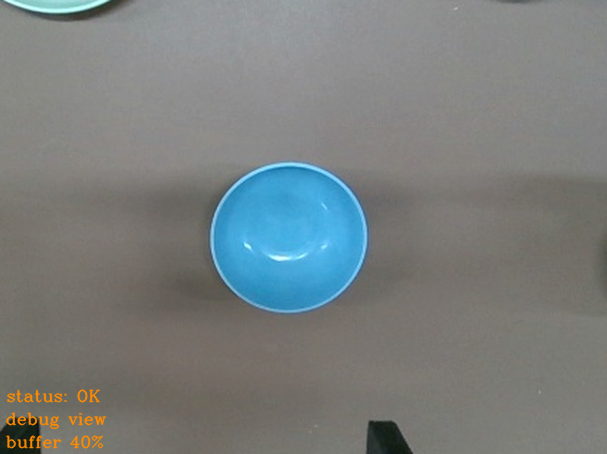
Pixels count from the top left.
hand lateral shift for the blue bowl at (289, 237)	right 5.5 cm
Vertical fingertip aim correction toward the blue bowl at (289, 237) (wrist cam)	up
